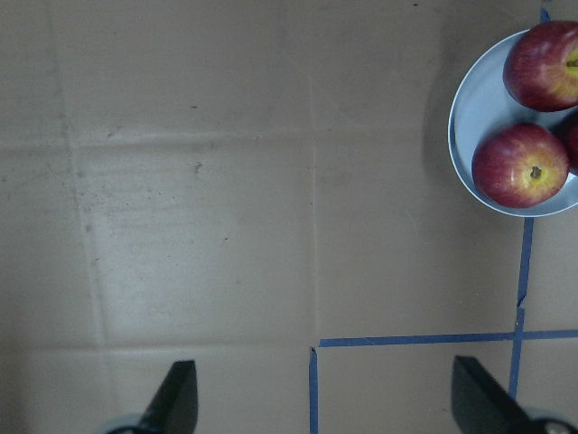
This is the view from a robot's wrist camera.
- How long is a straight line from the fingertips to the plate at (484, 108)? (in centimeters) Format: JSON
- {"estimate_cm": 35.8}
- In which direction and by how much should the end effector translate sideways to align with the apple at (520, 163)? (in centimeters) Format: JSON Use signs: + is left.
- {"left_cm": -18.9}
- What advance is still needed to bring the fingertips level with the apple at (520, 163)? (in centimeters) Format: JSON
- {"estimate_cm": 22.0}
